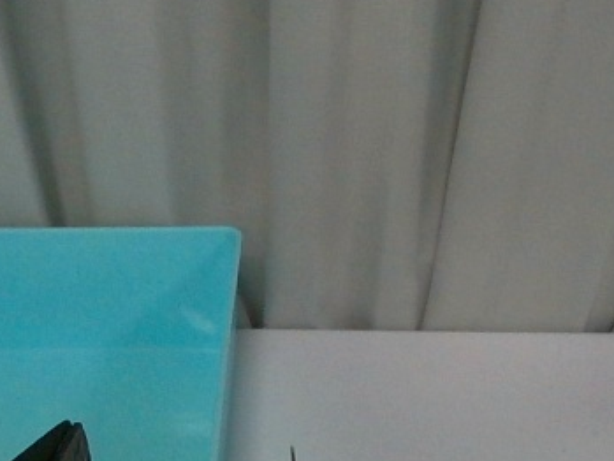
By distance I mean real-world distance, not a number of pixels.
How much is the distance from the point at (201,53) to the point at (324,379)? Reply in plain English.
Going straight from the point at (201,53) to the point at (324,379) covers 24.1 centimeters.
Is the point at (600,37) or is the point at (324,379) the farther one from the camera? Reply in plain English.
Ranking the point at (600,37) and the point at (324,379) by depth, the farther comes out as the point at (324,379).
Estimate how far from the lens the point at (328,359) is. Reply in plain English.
Judging by eye, the point at (328,359) is 52.9 centimeters from the camera.
